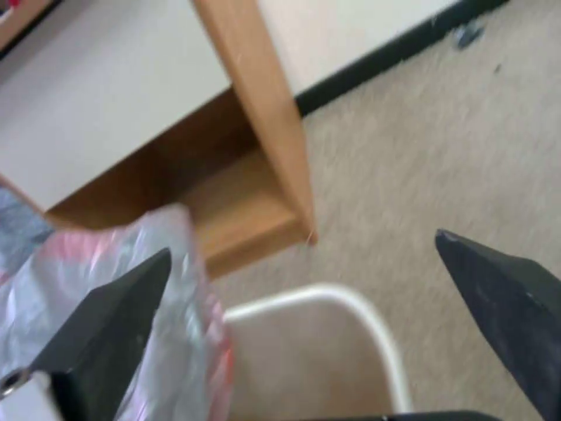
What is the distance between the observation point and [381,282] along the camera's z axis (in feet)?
1.526

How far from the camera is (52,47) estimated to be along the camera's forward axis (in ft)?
1.075

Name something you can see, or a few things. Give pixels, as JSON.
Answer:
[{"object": "bag", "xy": [175, 327]}]

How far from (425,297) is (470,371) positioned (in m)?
0.091

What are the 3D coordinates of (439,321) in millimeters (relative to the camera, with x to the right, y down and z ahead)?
(223, 118, 401)

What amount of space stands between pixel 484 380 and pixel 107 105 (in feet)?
1.786

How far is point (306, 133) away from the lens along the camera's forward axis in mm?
738

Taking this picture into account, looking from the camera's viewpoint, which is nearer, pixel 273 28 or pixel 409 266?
pixel 409 266

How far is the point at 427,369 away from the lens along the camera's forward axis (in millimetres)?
379

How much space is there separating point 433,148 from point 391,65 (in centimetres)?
24.6

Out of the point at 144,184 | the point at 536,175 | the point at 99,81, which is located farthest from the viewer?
the point at 144,184

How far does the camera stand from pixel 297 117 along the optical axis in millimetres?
723

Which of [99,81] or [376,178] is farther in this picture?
[376,178]

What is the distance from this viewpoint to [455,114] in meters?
0.556

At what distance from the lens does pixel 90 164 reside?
423 mm

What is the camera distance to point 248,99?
15.31 inches

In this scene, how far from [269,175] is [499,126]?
0.427 meters

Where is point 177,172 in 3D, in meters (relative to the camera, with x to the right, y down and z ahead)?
(-0.286, -0.080, 0.779)
